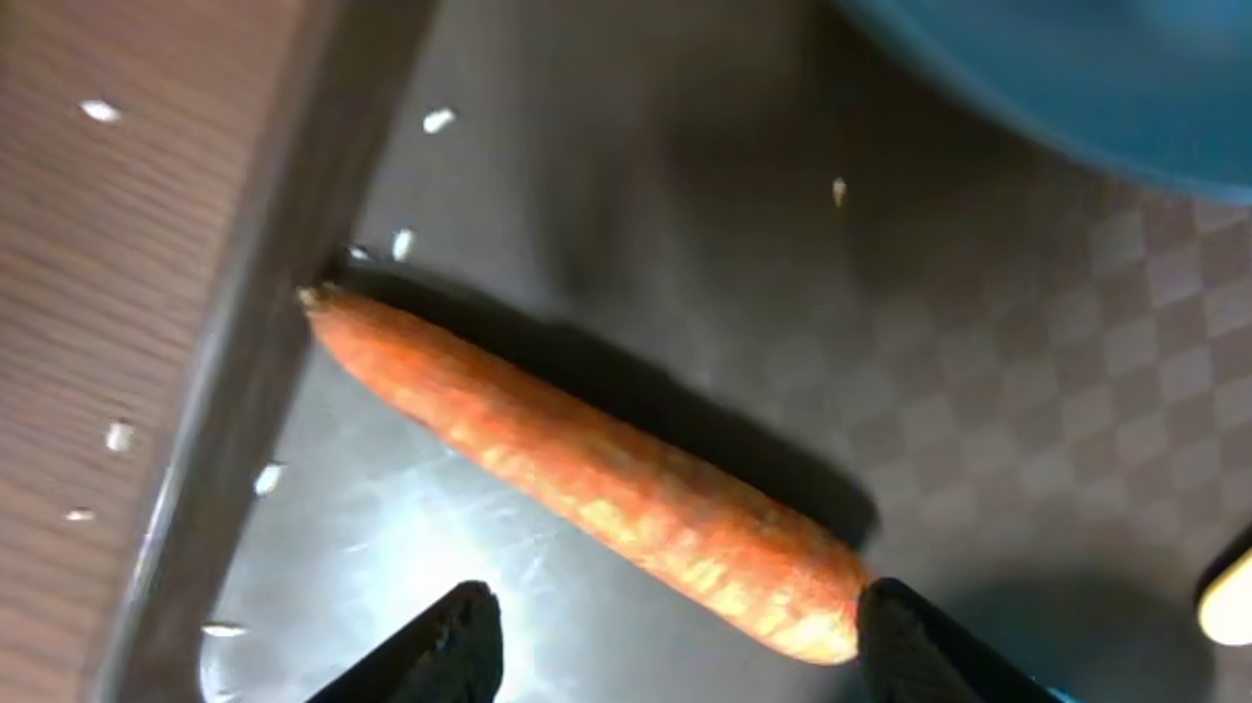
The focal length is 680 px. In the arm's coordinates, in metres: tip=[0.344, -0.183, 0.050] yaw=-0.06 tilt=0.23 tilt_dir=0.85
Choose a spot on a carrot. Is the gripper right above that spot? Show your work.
Carrot: at (697, 528)
Where the gripper would land: (640, 503)
Error right in the picture ≈ 0.011 m
Error up in the picture ≈ -0.006 m
Picture right, in the arm's axes = (cos(yaw), sin(yaw)) = (cos(-0.06), sin(-0.06)) = (0.998, -0.060)
Picture up, in the arm's axes = (-sin(yaw), cos(yaw)) = (0.060, 0.998)
Move = error right * picture right + error up * picture up = 0.011 * (0.998, -0.060) + (-0.006) * (0.060, 0.998) = (0.011, -0.007) m
Target = tip + move = (0.344, -0.183) + (0.011, -0.007) = (0.355, -0.190) m
Length of the move = sqrt(0.011^2 + (-0.007)^2) = 0.013 m
Lined up (within 0.02 m)? 0.013 < 0.02, so yes
